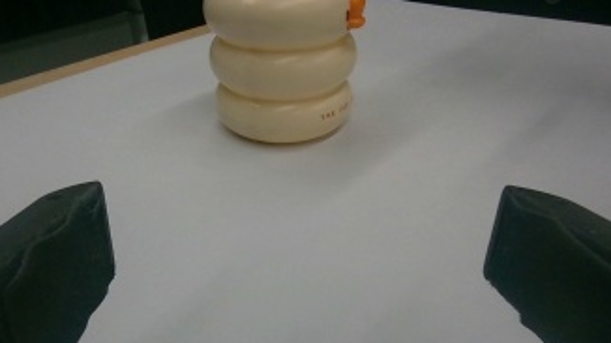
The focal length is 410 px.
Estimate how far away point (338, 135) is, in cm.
30.5
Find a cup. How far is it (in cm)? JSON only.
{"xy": [282, 72], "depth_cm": 25.6}
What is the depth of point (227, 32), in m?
0.251
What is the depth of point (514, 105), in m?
0.339
